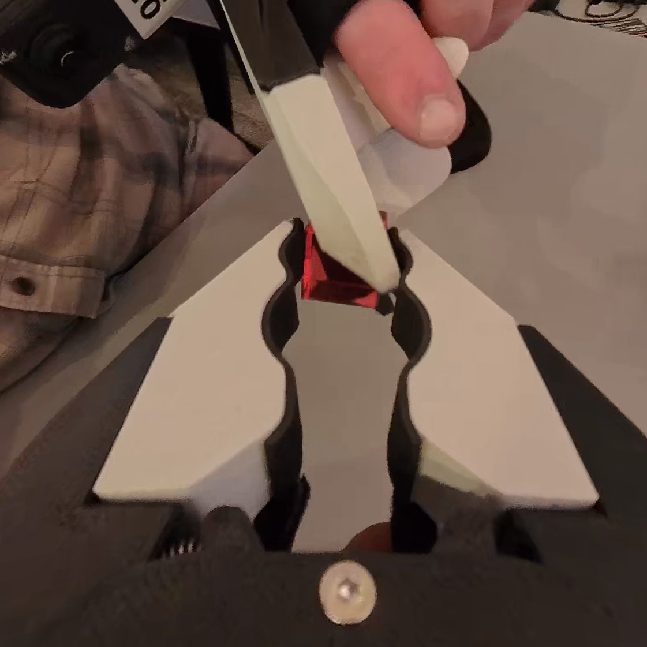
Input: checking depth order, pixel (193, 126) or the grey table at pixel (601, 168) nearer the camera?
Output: The grey table at pixel (601, 168)
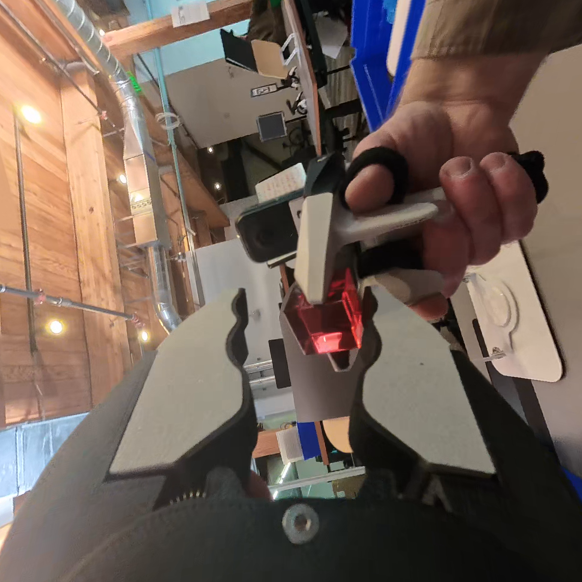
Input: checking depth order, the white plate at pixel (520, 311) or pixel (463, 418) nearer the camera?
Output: Pixel (463, 418)
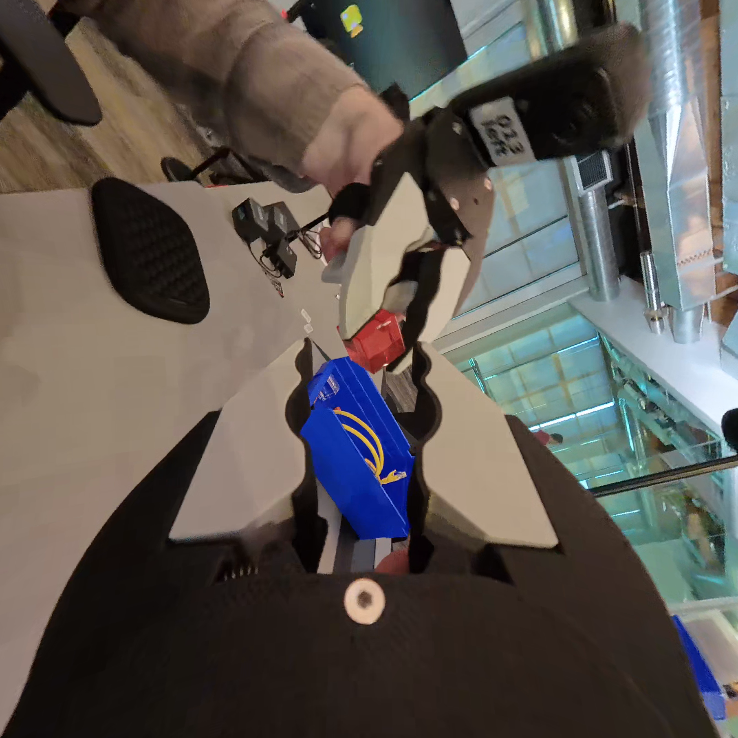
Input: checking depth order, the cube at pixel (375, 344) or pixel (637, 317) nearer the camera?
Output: The cube at pixel (375, 344)
